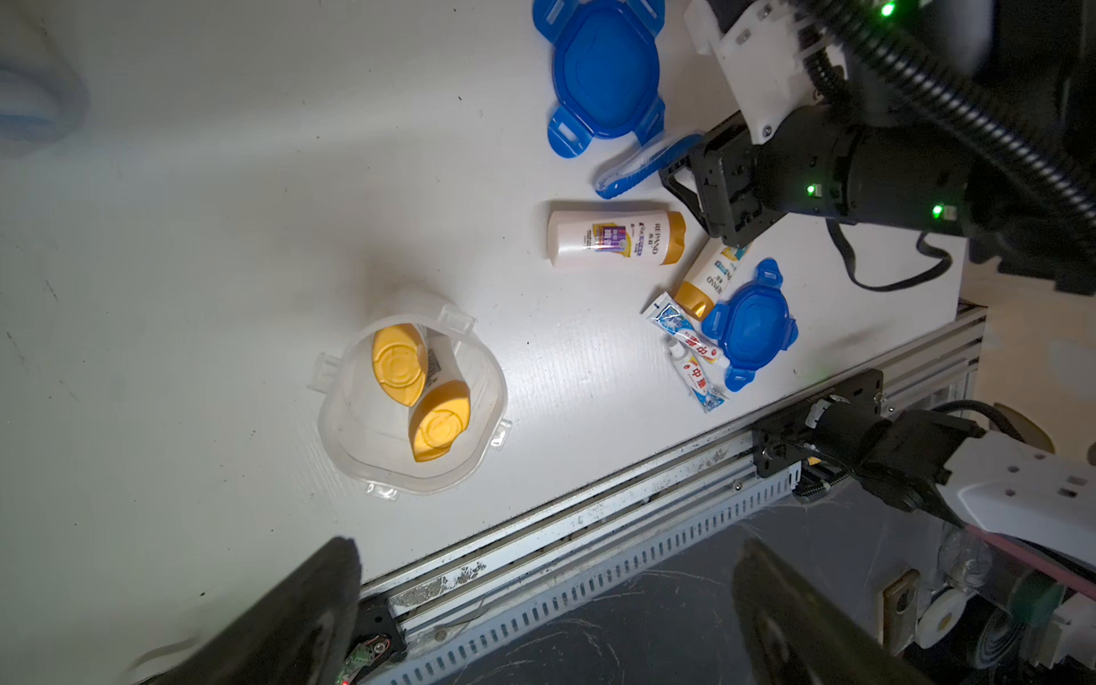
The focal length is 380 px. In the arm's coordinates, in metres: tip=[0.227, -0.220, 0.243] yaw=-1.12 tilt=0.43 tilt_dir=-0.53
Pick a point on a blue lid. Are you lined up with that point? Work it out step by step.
Blue lid: at (603, 34)
Going straight down, the gripper lands at: (469, 398)
Error right in the image ≈ 0.126 m
Error up in the image ≈ 0.211 m
Image right, in the arm's axes = (cos(yaw), sin(yaw)) = (cos(-1.12), sin(-1.12)) = (0.436, -0.900)
Image up, in the arm's axes = (-sin(yaw), cos(yaw)) = (0.900, 0.436)
Move = error right * image right + error up * image up = 0.126 * (0.436, -0.900) + 0.211 * (0.900, 0.436) = (0.245, -0.021) m
Target = tip + move = (0.227, -0.220) + (0.245, -0.021) = (0.472, -0.241) m
Length of the move = sqrt(0.245^2 + (-0.021)^2) = 0.246 m
Lined up (within 0.02 m)? 0.246 >= 0.02, so no
